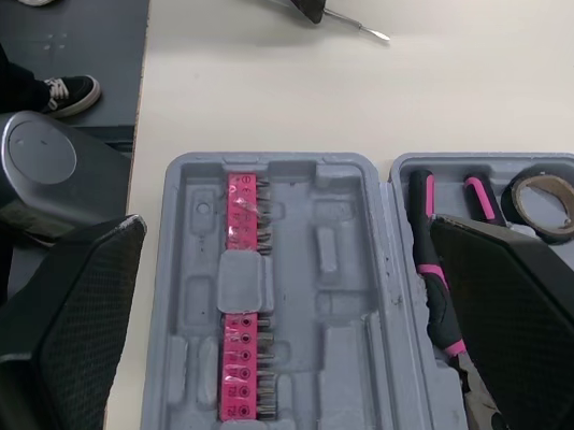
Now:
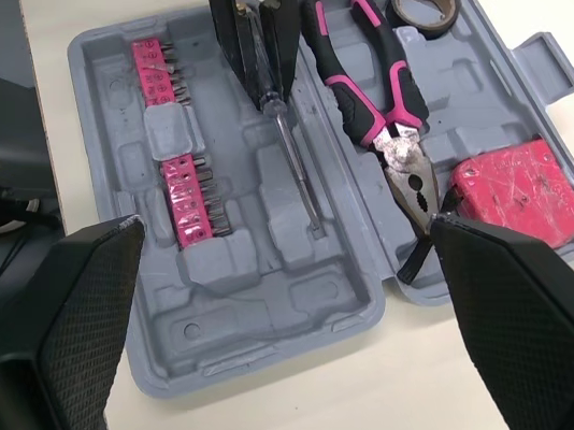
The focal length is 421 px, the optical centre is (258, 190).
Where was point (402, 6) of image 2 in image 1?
[522, 199]
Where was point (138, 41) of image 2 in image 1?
[236, 174]
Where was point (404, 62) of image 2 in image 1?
hidden
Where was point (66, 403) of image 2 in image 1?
on the gripper
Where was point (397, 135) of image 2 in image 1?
hidden
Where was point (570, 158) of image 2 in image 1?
out of view
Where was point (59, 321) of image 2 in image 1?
on the gripper
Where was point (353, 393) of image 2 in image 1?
out of view
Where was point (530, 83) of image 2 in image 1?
out of view
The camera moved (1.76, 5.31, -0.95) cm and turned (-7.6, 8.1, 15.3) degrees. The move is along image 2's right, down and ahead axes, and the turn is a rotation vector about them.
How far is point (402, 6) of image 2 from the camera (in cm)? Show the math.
In image 1: (522, 199)
Lens distortion: small
Without the rotation = (522, 199) rotated by (7.6, -8.1, -15.3) degrees = (436, 86)
Disparity in y = 86 - 6 = 80 px
Pixels from centre = 86 - 190 = -104 px
Depth = (focal length × move down - pixels from centre × move ahead) / disparity = (421 × 5.31 - (-104) × (-0.95)) / 80 = (2235.51 - 98.8) / 80 = 2136.71 / 80 = 26.7 cm
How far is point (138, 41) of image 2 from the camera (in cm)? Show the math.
In image 1: (236, 174)
Lens distortion: small
Without the rotation = (236, 174) rotated by (7.6, -8.1, -15.3) degrees = (164, 132)
Disparity in y = 132 - 41 = 91 px
Pixels from centre = 132 - 190 = -58 px
Depth = (focal length × move down - pixels from centre × move ahead) / disparity = (421 × 5.31 - (-58) × (-0.95)) / 91 = (2235.51 - 55.1) / 91 = 2180.41 / 91 = 24.0 cm
